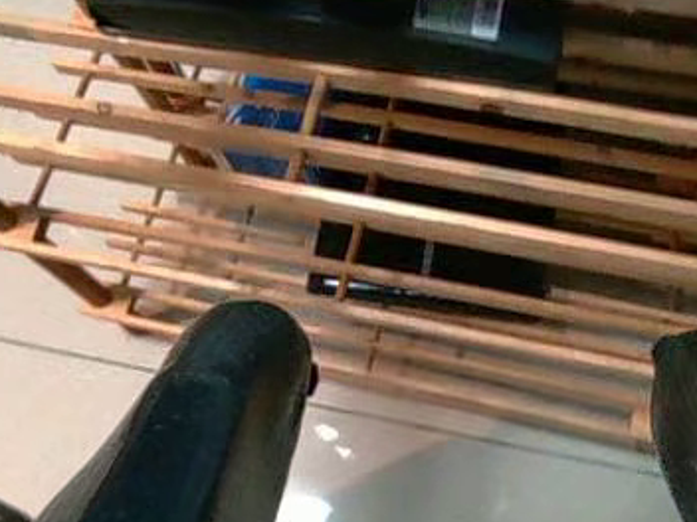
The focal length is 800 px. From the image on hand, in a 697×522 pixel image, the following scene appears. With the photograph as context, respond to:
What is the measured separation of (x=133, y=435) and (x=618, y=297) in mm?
641

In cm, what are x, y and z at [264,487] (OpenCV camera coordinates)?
(-0.8, 2.3, 8.0)

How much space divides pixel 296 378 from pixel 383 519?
68.8 cm

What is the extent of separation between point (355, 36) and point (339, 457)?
481mm

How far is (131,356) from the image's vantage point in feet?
2.674

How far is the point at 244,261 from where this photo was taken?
75.7 cm

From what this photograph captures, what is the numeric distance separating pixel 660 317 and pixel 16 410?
619 millimetres

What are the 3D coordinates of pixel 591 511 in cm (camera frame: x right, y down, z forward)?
(22.2, 23.0, 71.0)

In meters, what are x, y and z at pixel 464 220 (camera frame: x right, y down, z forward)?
(0.060, -0.020, 0.407)

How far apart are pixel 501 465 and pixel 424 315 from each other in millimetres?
166

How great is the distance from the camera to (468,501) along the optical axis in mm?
733

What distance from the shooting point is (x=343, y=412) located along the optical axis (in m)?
0.786

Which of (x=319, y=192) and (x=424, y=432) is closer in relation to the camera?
(x=319, y=192)

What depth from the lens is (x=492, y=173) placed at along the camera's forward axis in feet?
1.351

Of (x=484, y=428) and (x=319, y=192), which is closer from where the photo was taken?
(x=319, y=192)

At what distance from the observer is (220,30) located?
429mm

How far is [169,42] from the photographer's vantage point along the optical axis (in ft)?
1.506

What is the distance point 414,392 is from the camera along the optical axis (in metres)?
0.776

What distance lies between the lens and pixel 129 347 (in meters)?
0.819

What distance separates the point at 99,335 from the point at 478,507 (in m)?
0.412
